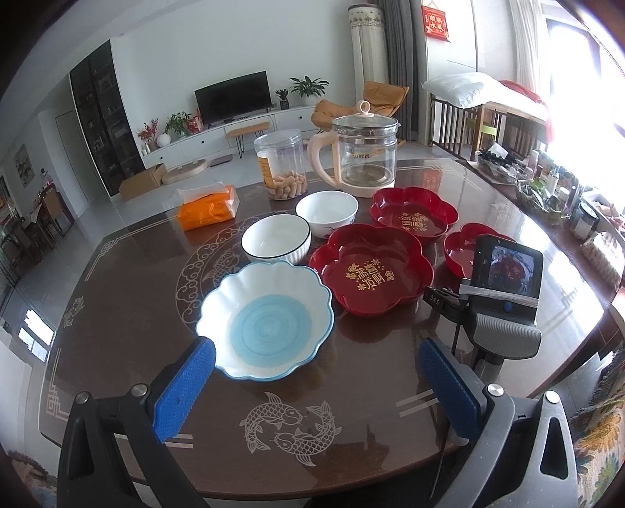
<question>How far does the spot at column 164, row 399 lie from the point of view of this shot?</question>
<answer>Approx. 6.5 cm.</answer>
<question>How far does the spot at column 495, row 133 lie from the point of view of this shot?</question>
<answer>Approx. 148.5 cm.</answer>
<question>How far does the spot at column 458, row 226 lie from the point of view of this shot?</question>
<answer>Approx. 44.3 cm.</answer>
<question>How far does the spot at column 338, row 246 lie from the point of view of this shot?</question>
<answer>Approx. 39.9 cm.</answer>
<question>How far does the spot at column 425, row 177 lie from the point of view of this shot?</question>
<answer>Approx. 60.6 cm.</answer>
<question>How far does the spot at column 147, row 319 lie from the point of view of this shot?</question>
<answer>Approx. 35.9 cm.</answer>
